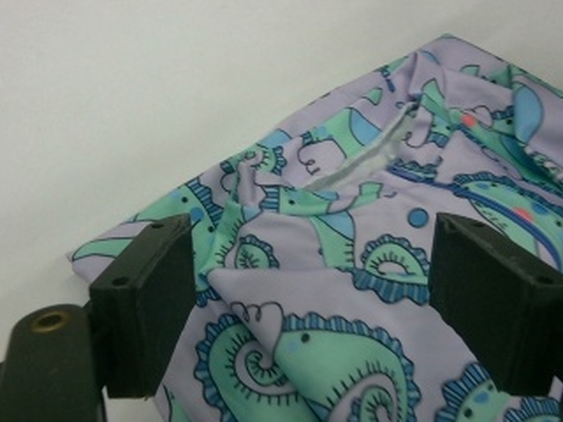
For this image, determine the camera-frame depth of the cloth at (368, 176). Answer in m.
Somewhere near 0.187 m.
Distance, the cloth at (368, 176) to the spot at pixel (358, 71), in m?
Roughly 0.087 m in a straight line.
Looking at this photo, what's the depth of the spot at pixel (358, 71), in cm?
Maybe 23.7 cm.
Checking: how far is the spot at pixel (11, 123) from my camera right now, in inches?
That's 7.2 in.
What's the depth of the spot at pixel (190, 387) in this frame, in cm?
Looks like 12.5 cm.
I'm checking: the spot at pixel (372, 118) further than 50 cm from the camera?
No.
